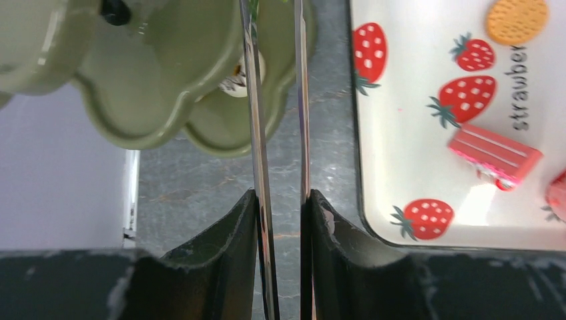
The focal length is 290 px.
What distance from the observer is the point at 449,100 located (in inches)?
11.99

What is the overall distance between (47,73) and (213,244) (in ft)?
0.472

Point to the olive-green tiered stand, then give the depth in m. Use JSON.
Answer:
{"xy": [167, 87], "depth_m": 0.259}

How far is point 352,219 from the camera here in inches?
13.92

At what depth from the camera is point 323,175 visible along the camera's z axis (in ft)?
1.187

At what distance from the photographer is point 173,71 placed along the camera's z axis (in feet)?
0.840

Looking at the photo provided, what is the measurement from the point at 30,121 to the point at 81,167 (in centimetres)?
10.2

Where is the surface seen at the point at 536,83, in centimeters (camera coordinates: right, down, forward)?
(24.2, -7.5, 27.8)

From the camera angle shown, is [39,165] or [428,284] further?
[39,165]

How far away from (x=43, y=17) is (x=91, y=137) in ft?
1.271

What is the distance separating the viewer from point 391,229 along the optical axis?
33.2 cm

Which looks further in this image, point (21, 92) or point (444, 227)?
point (444, 227)

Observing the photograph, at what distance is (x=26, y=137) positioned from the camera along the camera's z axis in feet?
1.264

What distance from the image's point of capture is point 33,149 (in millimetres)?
395

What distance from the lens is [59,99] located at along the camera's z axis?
1.350ft

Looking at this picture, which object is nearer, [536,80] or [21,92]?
[21,92]

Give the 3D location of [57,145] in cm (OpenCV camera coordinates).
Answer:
(-34.0, -2.3, 42.3)

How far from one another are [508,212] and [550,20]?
0.618 feet
